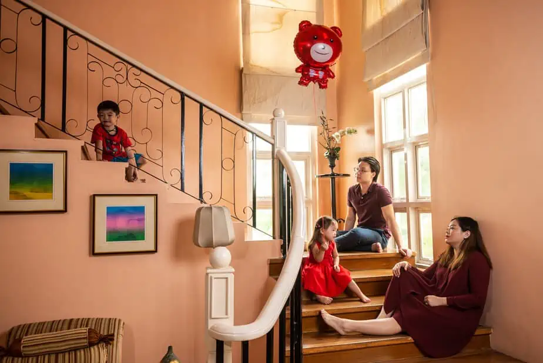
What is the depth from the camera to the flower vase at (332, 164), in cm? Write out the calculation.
Edge pixels: (330, 155), (334, 173)
Actual span across the line of sight: about 20.1 cm
Span in the image = sqrt((334 - 330)^2 + (173 - 155)^2) = 18 px
Focal length: about 430 px
Depth = focal length * actual span / span in the image = 430 * 20.1 / 18 = 480.2 cm
